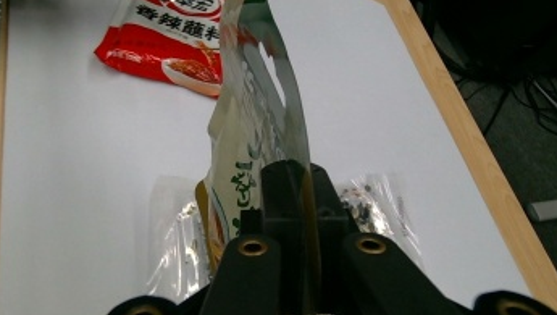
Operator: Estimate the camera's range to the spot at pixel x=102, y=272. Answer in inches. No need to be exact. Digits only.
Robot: 11
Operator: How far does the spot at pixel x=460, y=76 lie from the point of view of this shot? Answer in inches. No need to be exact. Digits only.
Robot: 63
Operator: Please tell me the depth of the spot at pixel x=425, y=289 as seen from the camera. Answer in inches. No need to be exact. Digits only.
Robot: 2
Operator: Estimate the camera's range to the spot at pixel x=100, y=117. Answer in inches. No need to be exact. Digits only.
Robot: 14
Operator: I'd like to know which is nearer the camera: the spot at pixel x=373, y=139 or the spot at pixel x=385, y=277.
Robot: spot at pixel x=385, y=277
